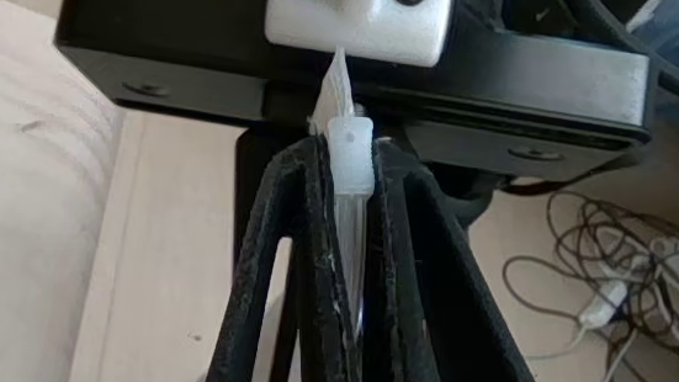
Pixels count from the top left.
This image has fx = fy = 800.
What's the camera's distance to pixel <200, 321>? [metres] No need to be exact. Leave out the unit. 1.2
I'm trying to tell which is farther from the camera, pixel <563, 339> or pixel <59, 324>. pixel <563, 339>
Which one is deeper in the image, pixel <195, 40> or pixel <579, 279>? pixel <579, 279>
